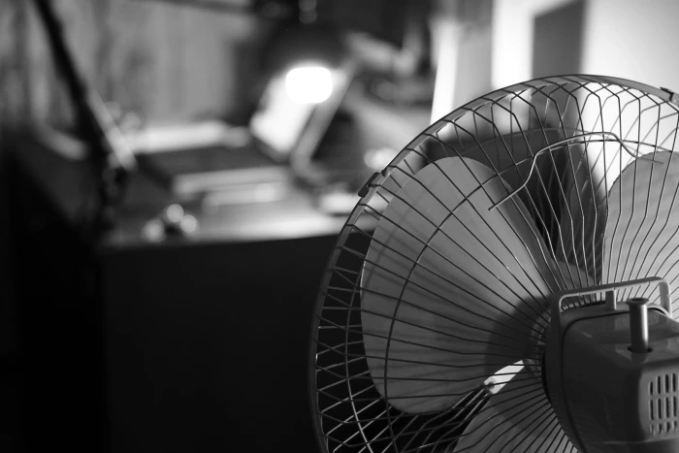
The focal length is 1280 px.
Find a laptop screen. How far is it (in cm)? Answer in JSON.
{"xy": [294, 116], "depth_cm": 215.5}
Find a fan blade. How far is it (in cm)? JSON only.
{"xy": [451, 287], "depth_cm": 113.1}
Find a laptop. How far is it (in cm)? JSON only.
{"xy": [241, 147], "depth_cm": 215.0}
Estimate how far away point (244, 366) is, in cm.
163.4
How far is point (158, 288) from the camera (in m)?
1.591
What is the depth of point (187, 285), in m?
1.604
